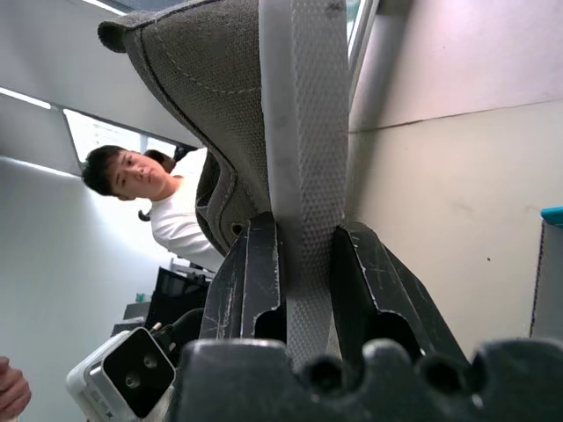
farther one between the spot at pixel (286, 163) and the person seen at (142, 185) - the person seen at (142, 185)
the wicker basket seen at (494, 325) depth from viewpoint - not in frame
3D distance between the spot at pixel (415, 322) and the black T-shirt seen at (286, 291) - not in frame
